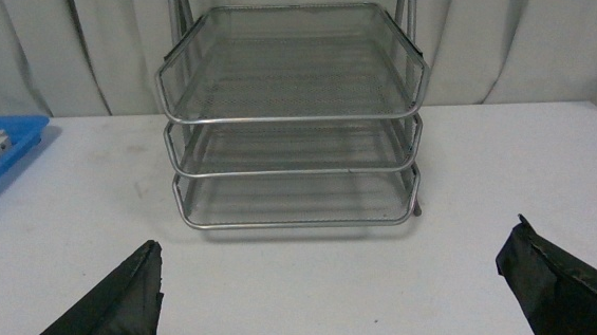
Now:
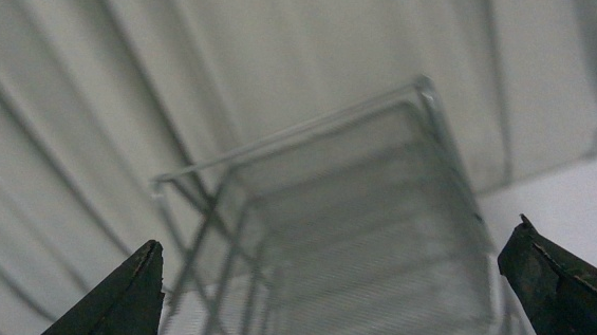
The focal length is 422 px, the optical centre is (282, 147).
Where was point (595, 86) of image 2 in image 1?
[505, 43]
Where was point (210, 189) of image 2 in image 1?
[190, 18]
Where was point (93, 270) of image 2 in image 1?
[45, 63]
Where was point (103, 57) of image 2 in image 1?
out of view
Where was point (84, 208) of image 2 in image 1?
out of view
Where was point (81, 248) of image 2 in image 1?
[41, 37]
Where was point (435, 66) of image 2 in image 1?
out of view
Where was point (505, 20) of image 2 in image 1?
out of view
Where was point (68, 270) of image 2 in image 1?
[18, 54]
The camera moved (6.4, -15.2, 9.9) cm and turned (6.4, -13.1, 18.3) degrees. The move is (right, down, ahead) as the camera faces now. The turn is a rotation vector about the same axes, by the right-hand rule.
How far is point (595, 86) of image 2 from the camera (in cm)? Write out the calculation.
Match in image 1: (505, 43)
Lens distortion: small
Corrected for the turn = (505, 43) rotated by (-6.4, 13.1, -18.3) degrees = (591, -9)
Parallax in y = -9 - 86 = -95 px
Pixels from centre = -9 - 147 = -156 px
Depth = (focal length * move down - pixels from centre * move ahead) / parallax = (422 * (-15.2) - (-156) * 9.9) / (-95) = (-6414.4 - (-1544.4)) / (-95) = -4870 / (-95) = 51.3 cm
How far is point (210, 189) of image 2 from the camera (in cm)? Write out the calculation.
Match in image 1: (190, 18)
Lens distortion: small
Corrected for the turn = (190, 18) rotated by (-6.4, 13.1, -18.3) degrees = (261, 89)
Parallax in y = 89 - 189 = -100 px
Pixels from centre = 89 - 147 = -58 px
Depth = (focal length * move down - pixels from centre * move ahead) / parallax = (422 * (-15.2) - (-58) * 9.9) / (-100) = (-6414.4 - (-574.2)) / (-100) = -5840.2 / (-100) = 58.4 cm
